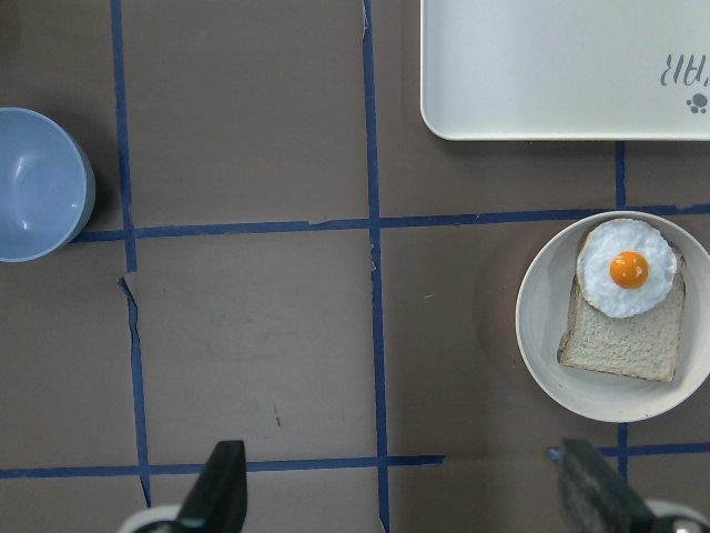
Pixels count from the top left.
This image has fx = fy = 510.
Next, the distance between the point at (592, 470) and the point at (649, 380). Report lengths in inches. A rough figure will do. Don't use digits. seventeen inches
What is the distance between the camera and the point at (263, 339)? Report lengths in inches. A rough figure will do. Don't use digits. twenty inches
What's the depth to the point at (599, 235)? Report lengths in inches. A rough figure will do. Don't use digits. nineteen inches
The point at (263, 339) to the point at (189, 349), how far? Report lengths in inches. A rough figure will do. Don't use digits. three inches
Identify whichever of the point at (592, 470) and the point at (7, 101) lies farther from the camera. the point at (7, 101)
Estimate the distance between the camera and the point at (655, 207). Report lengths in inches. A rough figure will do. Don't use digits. twenty inches
